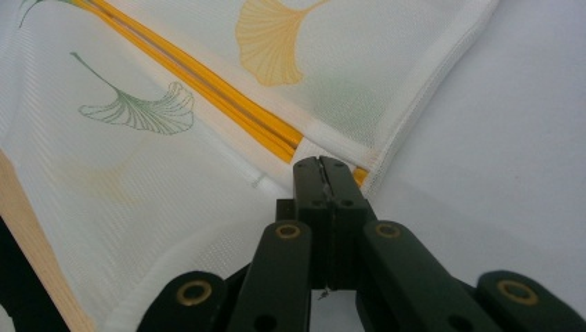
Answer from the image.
Operator: Depth of point (277, 43) from the viewer in cm?
Robot: 12.1 centimetres
Operator: From the camera's point of view, is the orange zipper @ (208, 89) more than 7.6 centimetres away? True or false?
Robot: true
Operator: How far apart are point (313, 79) and the orange zipper @ (208, 89) in real space, point to point in cm?
Robot: 4.7 centimetres
